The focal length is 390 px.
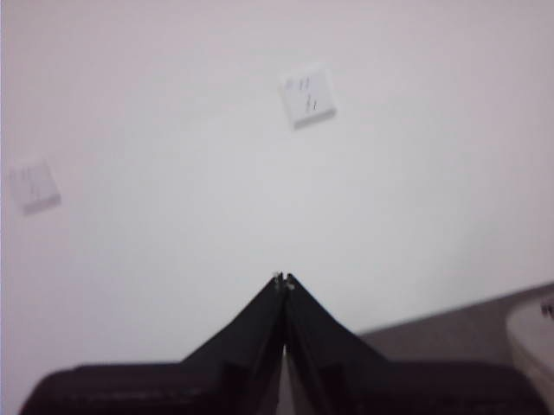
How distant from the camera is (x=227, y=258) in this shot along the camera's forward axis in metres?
0.813

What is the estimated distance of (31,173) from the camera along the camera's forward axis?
782mm

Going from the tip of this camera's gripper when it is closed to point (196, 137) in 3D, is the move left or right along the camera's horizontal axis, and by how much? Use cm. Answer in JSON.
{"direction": "left", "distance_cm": 17.1}

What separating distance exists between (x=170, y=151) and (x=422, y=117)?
0.494 meters

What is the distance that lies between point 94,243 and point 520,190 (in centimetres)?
86.3

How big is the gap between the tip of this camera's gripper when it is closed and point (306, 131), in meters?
0.659

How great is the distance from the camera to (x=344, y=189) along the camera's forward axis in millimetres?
786

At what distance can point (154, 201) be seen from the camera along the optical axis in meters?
0.791

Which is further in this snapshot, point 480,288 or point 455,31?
point 480,288

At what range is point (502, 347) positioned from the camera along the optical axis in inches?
26.14

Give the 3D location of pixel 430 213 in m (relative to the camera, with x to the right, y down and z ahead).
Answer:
(0.297, 0.012, 0.796)

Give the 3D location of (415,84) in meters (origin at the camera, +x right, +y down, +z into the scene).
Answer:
(0.249, -0.235, 0.749)

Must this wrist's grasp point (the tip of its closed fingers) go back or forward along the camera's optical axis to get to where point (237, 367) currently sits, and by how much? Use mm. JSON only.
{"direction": "back", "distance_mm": 65}

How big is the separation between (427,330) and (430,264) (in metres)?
0.133

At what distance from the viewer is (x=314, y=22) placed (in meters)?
0.731

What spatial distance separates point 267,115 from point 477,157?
16.51 inches

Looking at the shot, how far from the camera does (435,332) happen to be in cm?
76.0

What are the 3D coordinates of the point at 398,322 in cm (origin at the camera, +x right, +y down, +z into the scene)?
(24.3, 24.3, 83.2)

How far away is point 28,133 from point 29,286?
1.040 feet

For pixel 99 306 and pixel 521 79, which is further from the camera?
pixel 99 306

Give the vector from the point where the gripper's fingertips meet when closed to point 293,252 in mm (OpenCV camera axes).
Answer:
(20, 66, 678)

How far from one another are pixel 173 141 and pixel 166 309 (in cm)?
35.2

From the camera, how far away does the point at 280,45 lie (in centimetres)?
73.9

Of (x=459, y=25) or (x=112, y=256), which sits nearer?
(x=459, y=25)

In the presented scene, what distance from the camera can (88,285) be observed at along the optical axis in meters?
0.826
